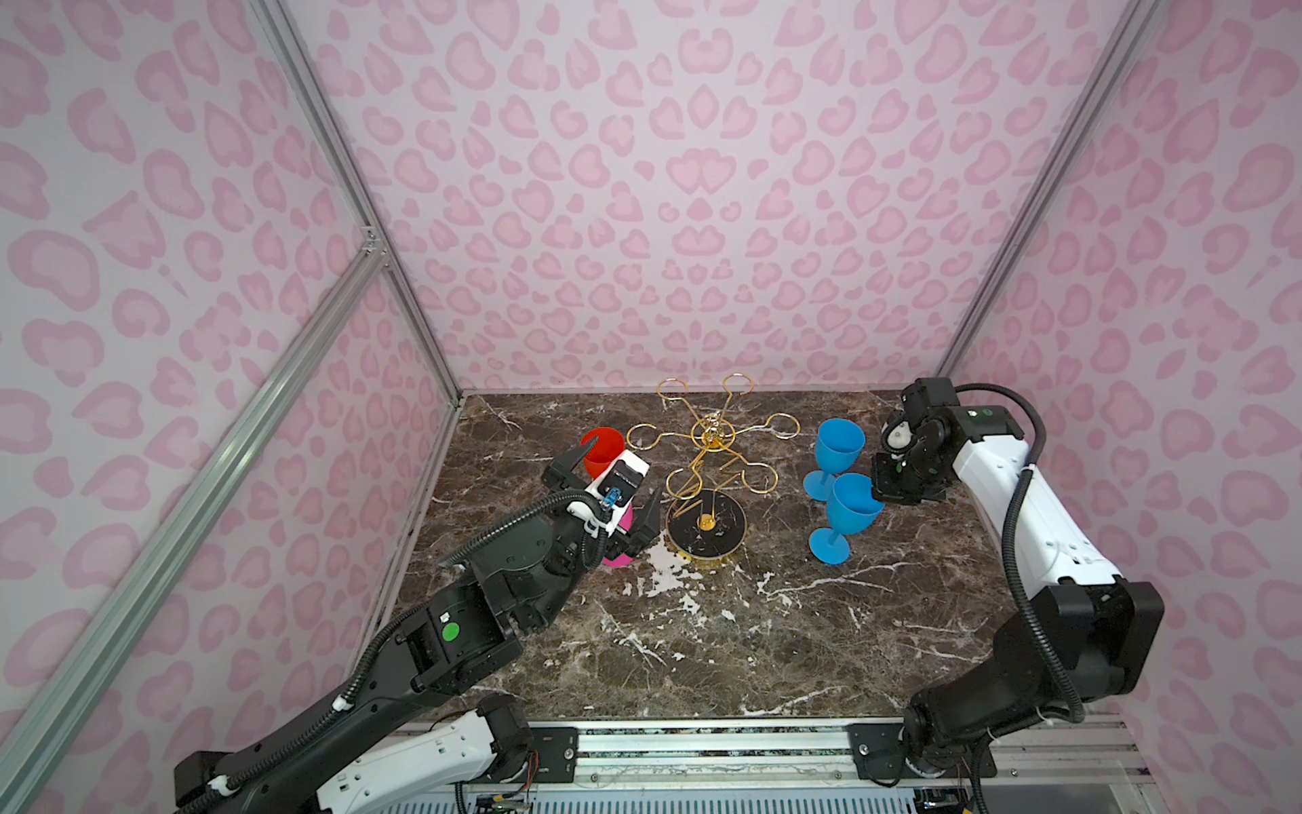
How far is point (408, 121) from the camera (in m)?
0.813
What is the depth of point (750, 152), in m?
0.871
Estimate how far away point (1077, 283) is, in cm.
85.5
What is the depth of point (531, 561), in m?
0.410
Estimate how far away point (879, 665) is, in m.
0.829
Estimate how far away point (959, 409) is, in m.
0.590
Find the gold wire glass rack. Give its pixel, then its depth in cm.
(703, 521), 96.7 cm
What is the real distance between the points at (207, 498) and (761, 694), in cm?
78.6
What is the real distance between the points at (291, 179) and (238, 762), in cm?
76.2
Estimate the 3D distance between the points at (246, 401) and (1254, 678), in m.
1.306
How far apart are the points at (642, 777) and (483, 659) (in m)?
0.444
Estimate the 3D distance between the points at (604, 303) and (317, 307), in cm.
51.0
